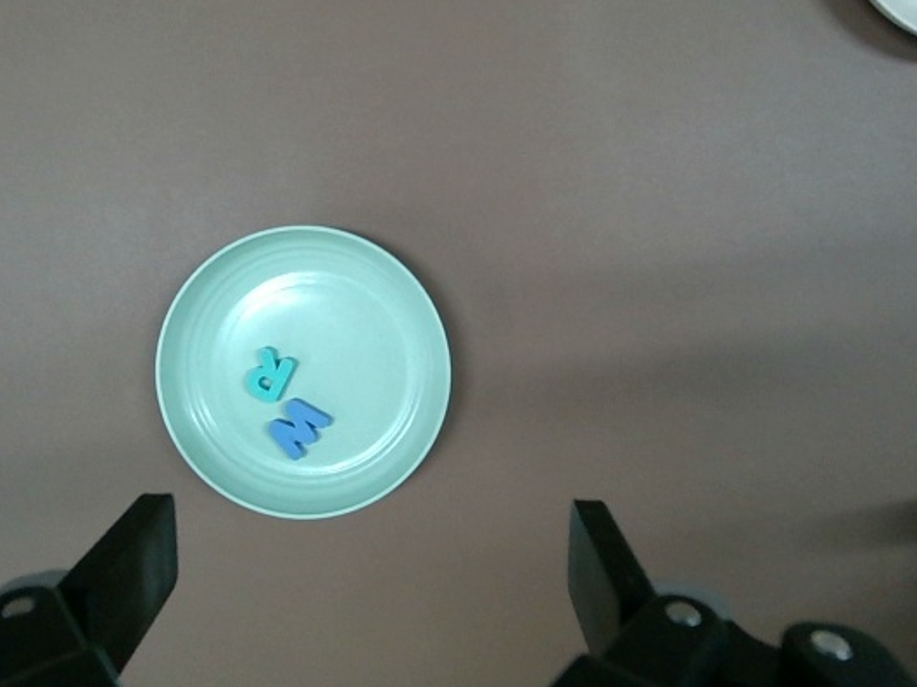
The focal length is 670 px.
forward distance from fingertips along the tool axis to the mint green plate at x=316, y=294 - 30.8 centimeters
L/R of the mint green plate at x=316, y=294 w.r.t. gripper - left
